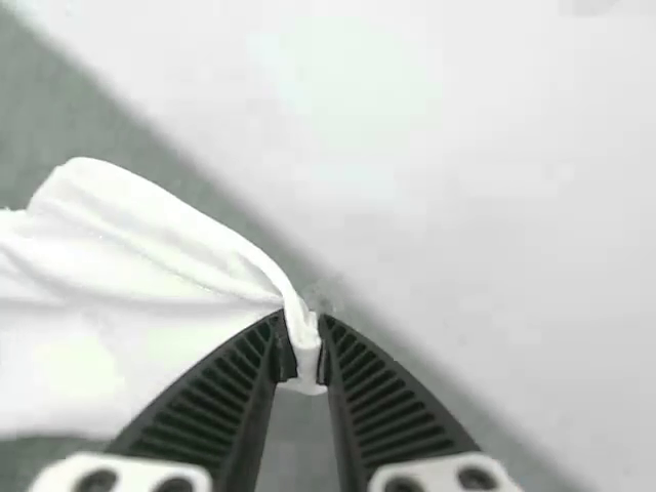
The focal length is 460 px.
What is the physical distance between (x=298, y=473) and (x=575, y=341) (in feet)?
0.952

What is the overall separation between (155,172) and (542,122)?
0.372m

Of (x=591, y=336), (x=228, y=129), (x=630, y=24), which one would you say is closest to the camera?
(x=630, y=24)

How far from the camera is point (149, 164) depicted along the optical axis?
0.482 m

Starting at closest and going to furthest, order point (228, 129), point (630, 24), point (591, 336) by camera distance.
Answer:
point (630, 24)
point (591, 336)
point (228, 129)

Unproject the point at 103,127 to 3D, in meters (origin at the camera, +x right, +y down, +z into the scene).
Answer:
(-0.240, -0.122, 0.475)

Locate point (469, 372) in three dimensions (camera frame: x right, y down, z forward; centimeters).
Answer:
(15.1, 14.4, 52.8)

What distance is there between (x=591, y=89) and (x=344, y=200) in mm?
239

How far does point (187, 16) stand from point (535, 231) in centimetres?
40.0

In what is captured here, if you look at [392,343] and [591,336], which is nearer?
[591,336]

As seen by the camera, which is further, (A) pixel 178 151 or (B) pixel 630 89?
(A) pixel 178 151

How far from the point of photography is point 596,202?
38.9 cm

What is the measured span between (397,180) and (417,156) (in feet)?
0.107

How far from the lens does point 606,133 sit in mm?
362

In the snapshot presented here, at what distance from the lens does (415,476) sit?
7.5 cm

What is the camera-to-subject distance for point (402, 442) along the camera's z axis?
0.286 ft

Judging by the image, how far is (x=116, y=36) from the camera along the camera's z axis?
49.9 cm

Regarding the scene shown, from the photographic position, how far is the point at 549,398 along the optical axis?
1.636ft

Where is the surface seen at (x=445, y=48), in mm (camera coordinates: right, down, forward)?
(87, -161, 378)

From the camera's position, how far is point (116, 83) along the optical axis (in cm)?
50.0

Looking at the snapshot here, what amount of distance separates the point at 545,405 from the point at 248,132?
1.433ft

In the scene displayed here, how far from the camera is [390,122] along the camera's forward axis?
0.426m

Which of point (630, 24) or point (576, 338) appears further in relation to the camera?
point (576, 338)
